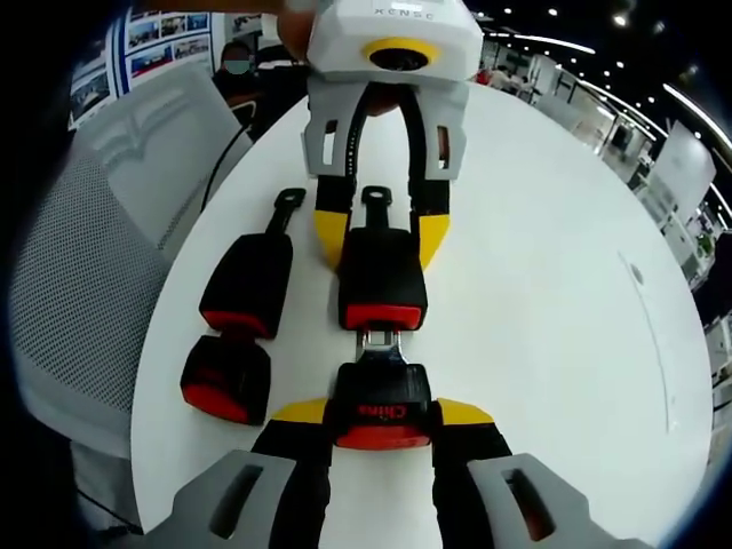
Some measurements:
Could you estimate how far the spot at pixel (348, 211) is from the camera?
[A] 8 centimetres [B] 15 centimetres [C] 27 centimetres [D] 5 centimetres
B

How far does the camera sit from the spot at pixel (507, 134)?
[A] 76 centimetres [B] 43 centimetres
B

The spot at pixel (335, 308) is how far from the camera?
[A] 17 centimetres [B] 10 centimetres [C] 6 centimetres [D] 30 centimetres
A

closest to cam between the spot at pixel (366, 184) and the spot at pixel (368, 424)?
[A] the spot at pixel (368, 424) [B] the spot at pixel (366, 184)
A

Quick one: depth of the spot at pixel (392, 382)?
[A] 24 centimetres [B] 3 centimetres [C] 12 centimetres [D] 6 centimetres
C

